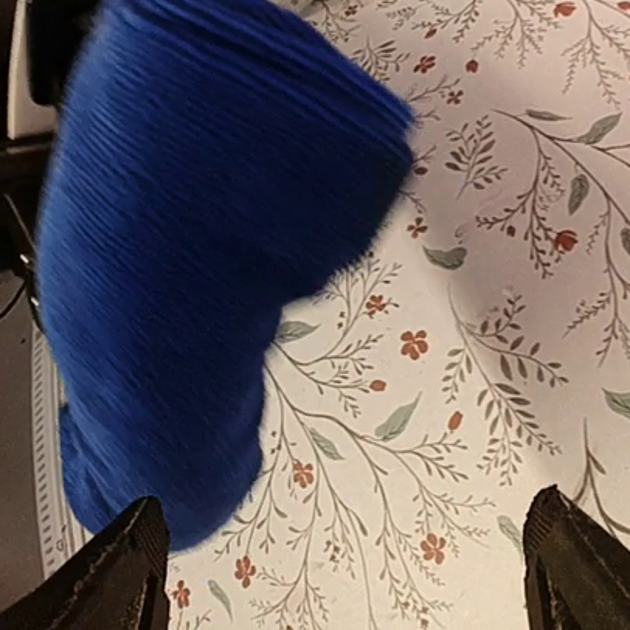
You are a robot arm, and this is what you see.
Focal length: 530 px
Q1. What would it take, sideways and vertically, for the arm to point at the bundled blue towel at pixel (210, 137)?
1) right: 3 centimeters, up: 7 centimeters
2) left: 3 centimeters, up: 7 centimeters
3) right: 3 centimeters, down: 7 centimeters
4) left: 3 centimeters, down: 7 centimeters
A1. 2) left: 3 centimeters, up: 7 centimeters

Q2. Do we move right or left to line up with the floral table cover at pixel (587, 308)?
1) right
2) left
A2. 1) right

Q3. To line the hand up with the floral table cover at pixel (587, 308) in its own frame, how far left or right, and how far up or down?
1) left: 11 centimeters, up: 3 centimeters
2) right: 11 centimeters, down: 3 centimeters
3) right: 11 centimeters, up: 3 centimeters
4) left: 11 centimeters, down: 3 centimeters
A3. 2) right: 11 centimeters, down: 3 centimeters

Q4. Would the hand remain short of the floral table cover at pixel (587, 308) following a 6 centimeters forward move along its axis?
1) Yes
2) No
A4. 1) Yes

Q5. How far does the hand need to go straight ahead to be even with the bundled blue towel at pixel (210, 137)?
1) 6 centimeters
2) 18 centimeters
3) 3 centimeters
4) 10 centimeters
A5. 3) 3 centimeters

